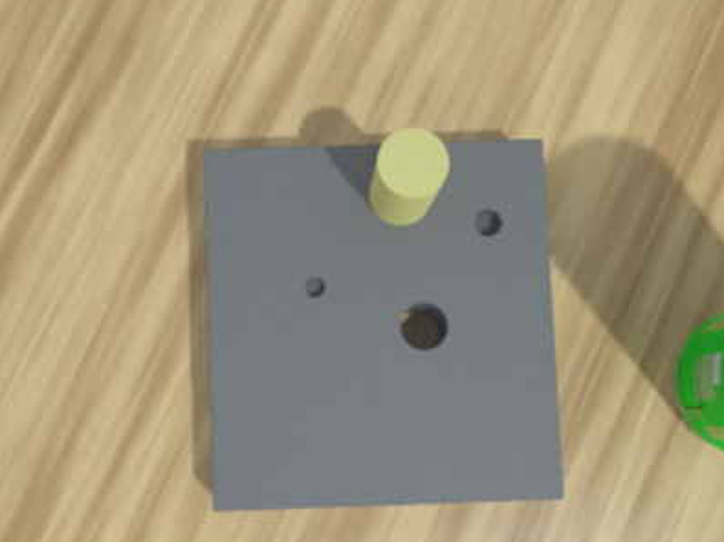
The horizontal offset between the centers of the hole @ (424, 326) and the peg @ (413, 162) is 1.8 inches.
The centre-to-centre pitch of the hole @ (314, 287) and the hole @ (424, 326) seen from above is 1.5 inches.
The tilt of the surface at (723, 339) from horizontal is 90 degrees.
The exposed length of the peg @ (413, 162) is 1.4 inches.
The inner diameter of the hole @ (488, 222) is 0.4 inches.
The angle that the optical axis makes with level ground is 79 degrees.
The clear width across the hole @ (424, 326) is 0.6 inches.
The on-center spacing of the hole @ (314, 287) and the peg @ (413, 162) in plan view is 1.7 inches.
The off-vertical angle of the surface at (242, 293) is 90 degrees.
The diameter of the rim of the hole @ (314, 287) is 0.3 inches.
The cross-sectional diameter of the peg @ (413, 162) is 0.8 inches.
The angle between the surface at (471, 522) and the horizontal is 0 degrees.
